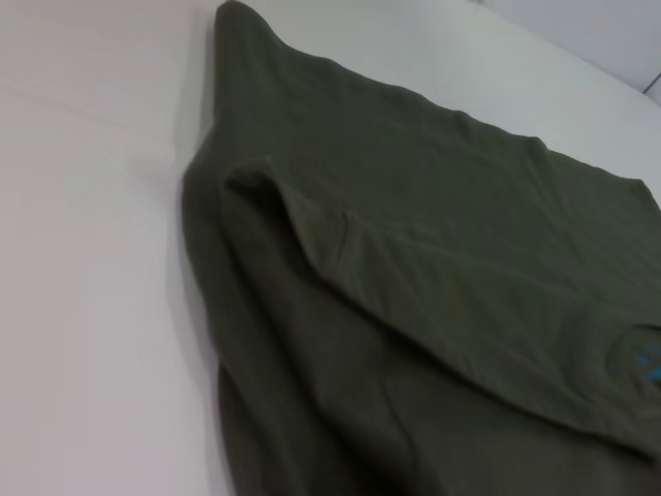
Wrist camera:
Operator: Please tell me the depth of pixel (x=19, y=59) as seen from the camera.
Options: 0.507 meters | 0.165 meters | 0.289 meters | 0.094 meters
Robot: 0.289 meters
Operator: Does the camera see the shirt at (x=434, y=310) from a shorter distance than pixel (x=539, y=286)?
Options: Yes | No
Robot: Yes
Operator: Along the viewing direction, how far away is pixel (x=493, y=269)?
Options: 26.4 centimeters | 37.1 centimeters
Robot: 37.1 centimeters
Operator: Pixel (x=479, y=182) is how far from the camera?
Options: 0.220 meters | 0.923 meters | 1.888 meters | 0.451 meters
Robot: 0.451 meters
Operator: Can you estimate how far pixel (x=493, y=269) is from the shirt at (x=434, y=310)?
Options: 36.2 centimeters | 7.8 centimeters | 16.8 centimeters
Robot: 7.8 centimeters
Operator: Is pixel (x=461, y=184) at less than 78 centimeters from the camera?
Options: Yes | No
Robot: Yes
